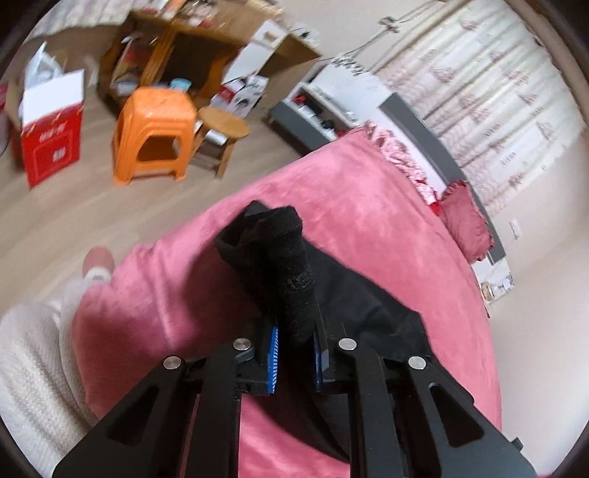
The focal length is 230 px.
Is the distance from the camera to the wooden stool near x=225, y=125 smaller than the distance from the camera to the pants near x=280, y=243? Return a boolean.
false

From the camera, how far is pixel x=468, y=233?
143.9 centimeters

At what distance from the camera does the orange stool near x=155, y=132 appear?
54.5 centimeters

which is deeper pixel x=155, y=279 or the bed near x=350, y=191
the bed near x=350, y=191

I'd like the distance from the camera to pixel x=463, y=133.
125.0 centimeters

From where the camera sits, does pixel x=200, y=70 lie nearer than pixel x=475, y=230? Return a boolean.
true

